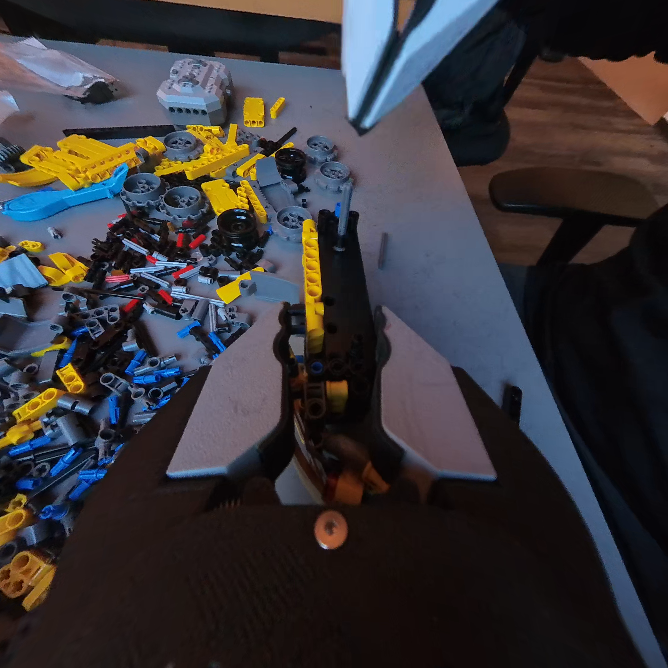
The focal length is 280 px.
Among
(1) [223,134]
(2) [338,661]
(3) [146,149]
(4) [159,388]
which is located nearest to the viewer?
(2) [338,661]

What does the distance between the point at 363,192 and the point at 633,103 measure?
3.463 metres

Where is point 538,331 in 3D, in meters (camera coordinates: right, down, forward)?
(0.226, -0.003, 0.310)

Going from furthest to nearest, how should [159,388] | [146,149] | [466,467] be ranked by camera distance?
[146,149], [159,388], [466,467]

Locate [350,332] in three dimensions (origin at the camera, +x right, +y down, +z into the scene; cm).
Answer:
(0.8, -0.1, 12.7)

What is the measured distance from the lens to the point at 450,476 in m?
0.062

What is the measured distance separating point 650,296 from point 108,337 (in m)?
0.390

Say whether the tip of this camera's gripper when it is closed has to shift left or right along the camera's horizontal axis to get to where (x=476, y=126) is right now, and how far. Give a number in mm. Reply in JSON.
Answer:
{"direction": "right", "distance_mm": 406}

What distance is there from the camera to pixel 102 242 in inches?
8.47

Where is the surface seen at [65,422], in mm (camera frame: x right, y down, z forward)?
(-141, 46, 147)

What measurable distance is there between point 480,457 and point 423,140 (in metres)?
0.403

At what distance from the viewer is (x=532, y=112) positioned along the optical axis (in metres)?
2.026

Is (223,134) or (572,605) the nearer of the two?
(572,605)

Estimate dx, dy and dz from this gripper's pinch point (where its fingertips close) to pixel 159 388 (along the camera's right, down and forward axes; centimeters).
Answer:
(-10.1, 4.6, 1.0)

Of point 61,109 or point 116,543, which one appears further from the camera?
point 61,109

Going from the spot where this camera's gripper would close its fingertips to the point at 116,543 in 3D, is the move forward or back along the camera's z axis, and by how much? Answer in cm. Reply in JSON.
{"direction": "back", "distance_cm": 10.1}

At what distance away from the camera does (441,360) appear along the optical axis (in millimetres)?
95

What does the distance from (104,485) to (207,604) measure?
36 millimetres

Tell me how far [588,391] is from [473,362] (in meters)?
0.137

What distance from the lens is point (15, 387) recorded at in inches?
6.06

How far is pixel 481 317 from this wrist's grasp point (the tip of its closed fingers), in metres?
0.135

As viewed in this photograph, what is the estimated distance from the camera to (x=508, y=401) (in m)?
0.181

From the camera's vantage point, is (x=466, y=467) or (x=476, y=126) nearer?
(x=466, y=467)

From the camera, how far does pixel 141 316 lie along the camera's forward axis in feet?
0.640

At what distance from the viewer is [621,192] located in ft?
1.273

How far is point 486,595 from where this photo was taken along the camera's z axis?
0.139ft

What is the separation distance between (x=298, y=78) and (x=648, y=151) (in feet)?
9.051
